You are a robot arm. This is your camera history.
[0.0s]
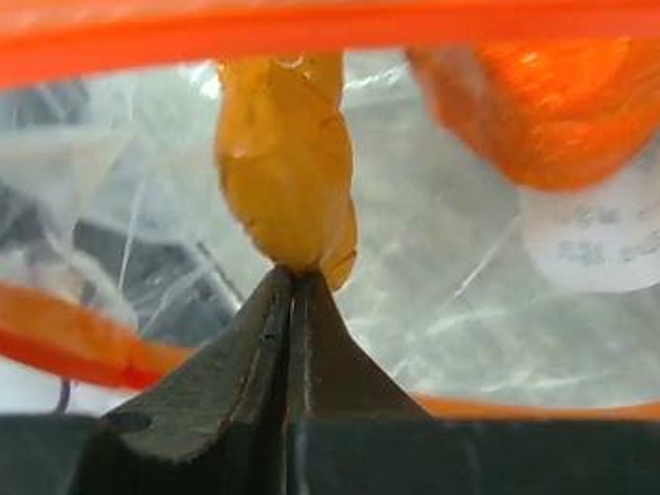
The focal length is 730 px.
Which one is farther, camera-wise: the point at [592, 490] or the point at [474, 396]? The point at [474, 396]
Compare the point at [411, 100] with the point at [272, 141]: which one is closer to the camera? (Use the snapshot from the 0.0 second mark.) The point at [272, 141]
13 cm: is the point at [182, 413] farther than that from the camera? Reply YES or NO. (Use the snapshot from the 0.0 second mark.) NO
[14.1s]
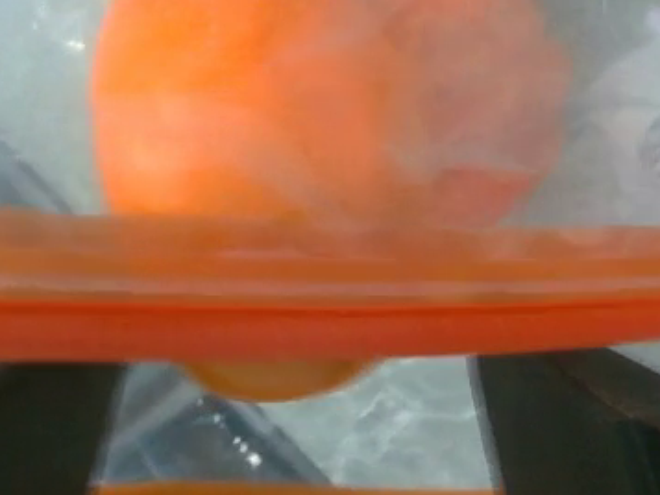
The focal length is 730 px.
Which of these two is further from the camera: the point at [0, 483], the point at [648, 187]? The point at [648, 187]
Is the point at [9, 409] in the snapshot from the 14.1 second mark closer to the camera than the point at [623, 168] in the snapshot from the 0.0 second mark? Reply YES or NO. YES
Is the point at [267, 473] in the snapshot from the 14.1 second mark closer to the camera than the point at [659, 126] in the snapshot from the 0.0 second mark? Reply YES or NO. NO
